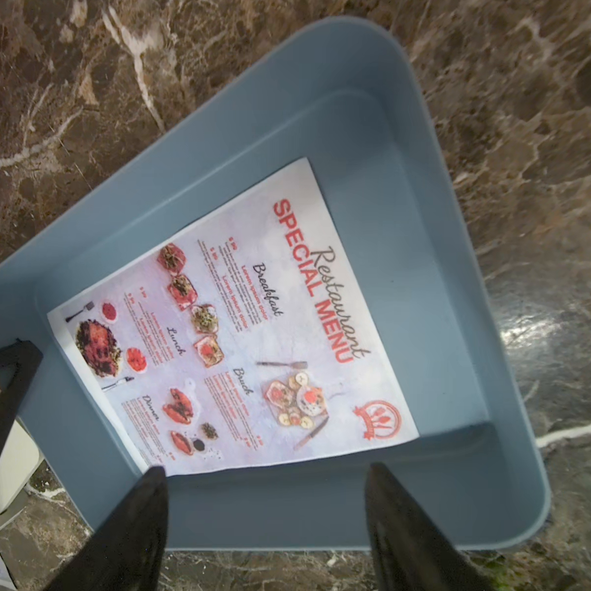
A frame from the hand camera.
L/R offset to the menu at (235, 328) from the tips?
Left by 0.019 m
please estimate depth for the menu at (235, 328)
About 0.187 m
